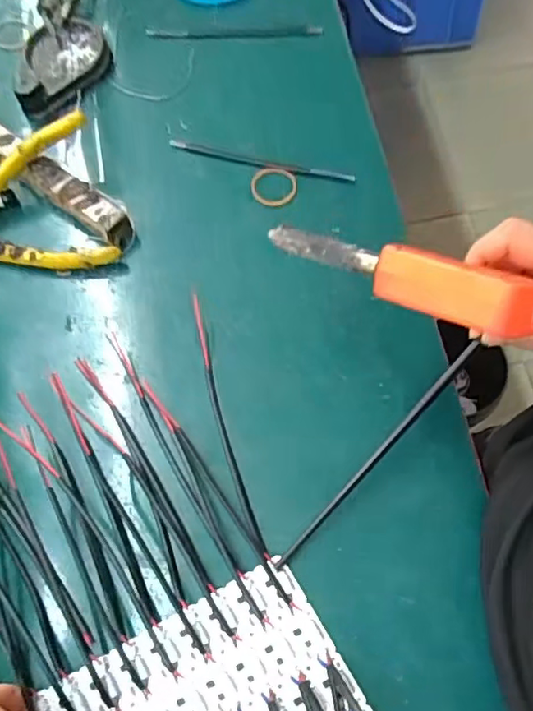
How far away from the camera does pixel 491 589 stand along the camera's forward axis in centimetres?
29.5

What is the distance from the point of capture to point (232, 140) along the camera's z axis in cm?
52.1

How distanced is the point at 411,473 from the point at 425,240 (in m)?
1.191

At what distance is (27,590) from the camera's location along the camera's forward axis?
14.07 inches

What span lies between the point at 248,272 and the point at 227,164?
0.315 feet

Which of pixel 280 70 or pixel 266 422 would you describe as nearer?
pixel 266 422

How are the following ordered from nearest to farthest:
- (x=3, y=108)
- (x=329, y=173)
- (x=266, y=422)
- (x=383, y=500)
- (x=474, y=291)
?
(x=474, y=291)
(x=383, y=500)
(x=266, y=422)
(x=329, y=173)
(x=3, y=108)

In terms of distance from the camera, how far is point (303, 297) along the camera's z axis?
0.448 meters

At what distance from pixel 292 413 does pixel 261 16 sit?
352 millimetres

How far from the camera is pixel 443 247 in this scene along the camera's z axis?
1498mm

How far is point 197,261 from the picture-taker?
1.559ft

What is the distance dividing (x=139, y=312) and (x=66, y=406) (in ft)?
0.275

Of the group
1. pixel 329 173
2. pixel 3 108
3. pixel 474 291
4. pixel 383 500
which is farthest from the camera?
pixel 3 108

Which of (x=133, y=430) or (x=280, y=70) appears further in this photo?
(x=280, y=70)

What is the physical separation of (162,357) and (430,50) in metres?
1.446

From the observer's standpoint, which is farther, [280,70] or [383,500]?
[280,70]

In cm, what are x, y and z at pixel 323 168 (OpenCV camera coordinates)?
(4.8, -12.8, 50.6)

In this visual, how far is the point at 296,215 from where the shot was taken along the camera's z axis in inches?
19.35

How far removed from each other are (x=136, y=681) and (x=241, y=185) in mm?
366

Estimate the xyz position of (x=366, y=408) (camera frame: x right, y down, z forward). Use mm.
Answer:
(69, 39, 399)

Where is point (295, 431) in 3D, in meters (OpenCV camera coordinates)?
(0.021, 0.055, 0.398)

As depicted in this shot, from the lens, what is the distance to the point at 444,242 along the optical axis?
4.803 ft

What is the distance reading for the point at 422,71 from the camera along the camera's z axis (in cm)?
159.0
